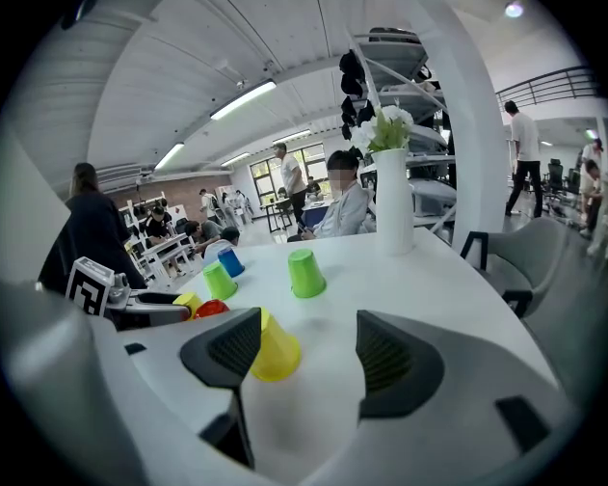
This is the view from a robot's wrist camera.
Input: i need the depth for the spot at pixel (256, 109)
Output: 2.36 m
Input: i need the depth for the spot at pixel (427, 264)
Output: 0.25 m
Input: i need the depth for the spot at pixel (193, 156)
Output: 3.40 m
